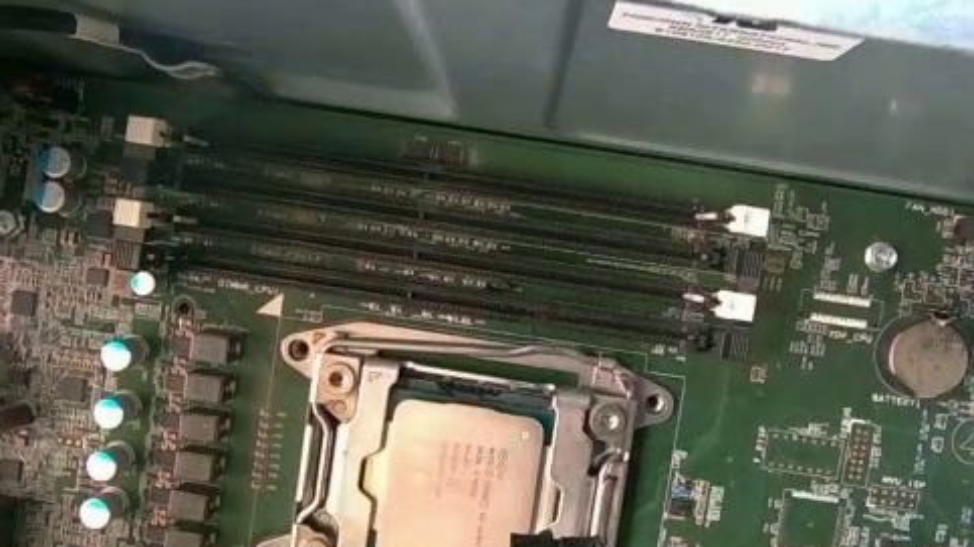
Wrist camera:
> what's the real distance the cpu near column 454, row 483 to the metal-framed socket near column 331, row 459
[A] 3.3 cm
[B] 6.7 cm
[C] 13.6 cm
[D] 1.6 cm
A
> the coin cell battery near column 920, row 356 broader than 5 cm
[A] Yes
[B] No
B
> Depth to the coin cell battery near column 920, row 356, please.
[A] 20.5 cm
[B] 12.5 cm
A
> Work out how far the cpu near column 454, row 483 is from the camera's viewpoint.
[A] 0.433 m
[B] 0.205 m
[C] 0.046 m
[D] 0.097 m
B
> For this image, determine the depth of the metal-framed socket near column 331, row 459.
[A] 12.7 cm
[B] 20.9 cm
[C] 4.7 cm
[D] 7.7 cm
B
